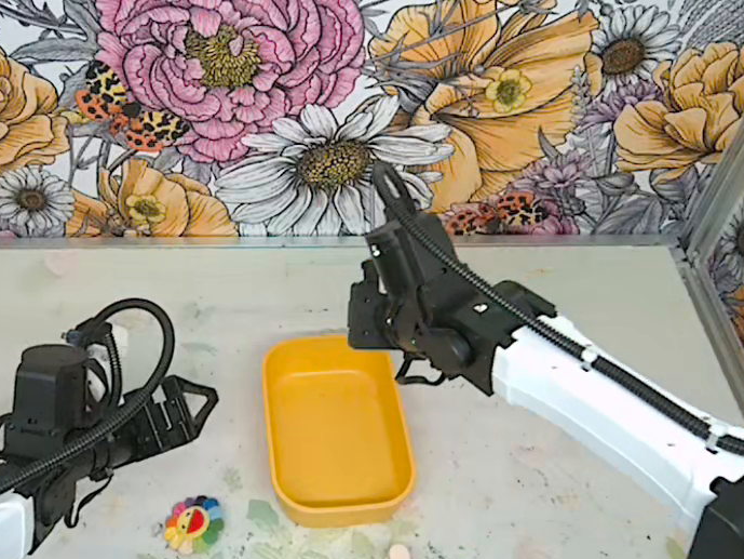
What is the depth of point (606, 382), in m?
0.560
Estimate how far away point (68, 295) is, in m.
1.175
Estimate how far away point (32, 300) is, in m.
1.168
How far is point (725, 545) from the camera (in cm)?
47.1
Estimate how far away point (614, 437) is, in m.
0.548
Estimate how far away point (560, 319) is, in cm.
61.5
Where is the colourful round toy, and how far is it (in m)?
(193, 526), 0.929 m
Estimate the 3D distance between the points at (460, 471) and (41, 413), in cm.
53.2
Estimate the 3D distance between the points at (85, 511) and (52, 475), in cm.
12.9
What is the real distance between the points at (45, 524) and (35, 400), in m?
0.101
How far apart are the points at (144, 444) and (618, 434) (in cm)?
42.9
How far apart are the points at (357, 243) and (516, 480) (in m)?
0.459
